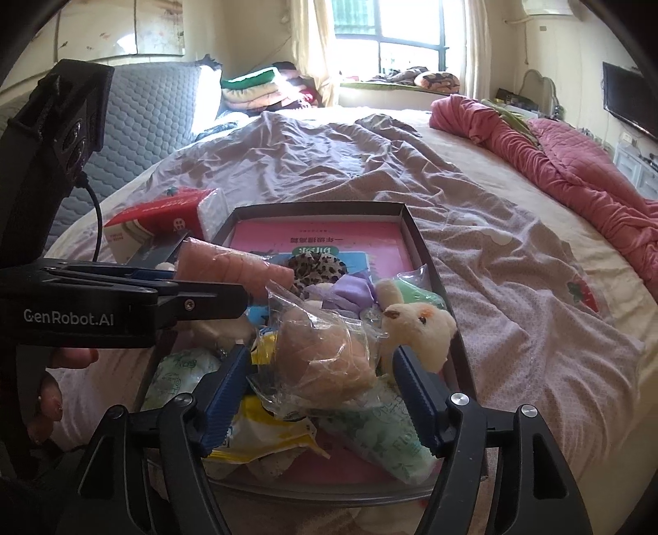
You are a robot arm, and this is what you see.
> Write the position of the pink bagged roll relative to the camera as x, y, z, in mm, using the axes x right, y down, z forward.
(-79, -13, 150)
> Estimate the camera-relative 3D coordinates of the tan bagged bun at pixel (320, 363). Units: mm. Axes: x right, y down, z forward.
(-1, 35, 107)
